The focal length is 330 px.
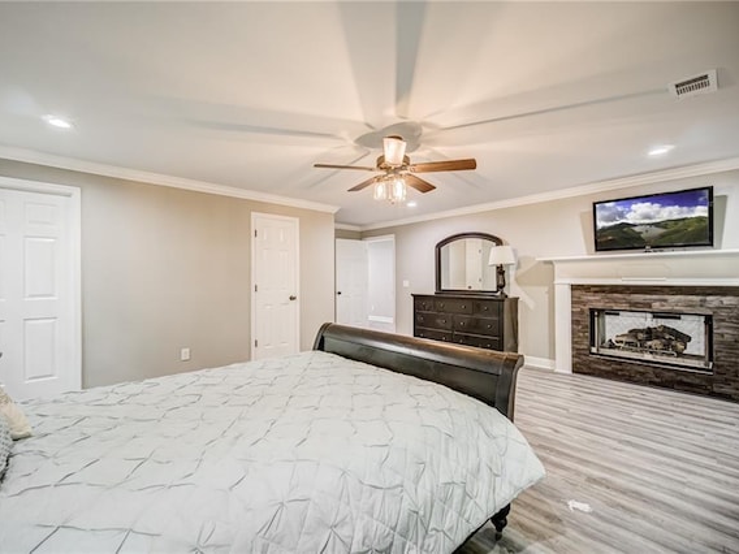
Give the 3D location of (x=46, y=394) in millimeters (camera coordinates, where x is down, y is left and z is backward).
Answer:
(1126, 3098, -3000)

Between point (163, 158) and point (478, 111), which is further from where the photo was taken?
point (163, 158)

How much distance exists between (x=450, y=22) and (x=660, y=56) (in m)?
1.25

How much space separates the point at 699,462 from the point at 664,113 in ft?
8.10

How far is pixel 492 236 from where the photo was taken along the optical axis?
5336 millimetres

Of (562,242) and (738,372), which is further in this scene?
(562,242)

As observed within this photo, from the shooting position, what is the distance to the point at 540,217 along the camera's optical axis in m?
4.87

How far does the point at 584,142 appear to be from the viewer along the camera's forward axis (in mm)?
3037

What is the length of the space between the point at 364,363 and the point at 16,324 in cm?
325

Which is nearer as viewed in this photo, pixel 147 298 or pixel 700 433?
pixel 700 433

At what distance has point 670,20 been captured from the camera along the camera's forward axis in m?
1.65

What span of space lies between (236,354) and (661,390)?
4.98m

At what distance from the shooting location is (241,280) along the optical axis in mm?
4321

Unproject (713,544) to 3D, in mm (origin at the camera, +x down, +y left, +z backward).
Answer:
(1289, -1651, -1701)

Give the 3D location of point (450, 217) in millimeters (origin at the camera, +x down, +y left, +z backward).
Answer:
(-1035, -1397, -5897)

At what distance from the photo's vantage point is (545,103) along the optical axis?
2311mm

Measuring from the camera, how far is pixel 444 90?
210 centimetres

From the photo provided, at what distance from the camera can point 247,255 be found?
173 inches

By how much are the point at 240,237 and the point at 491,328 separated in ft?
12.1

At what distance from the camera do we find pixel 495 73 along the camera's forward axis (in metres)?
1.95

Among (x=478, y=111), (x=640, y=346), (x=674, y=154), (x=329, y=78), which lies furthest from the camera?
(x=640, y=346)

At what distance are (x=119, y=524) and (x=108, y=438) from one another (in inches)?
21.1

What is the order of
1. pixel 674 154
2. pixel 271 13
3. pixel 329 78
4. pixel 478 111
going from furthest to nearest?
pixel 674 154, pixel 478 111, pixel 329 78, pixel 271 13
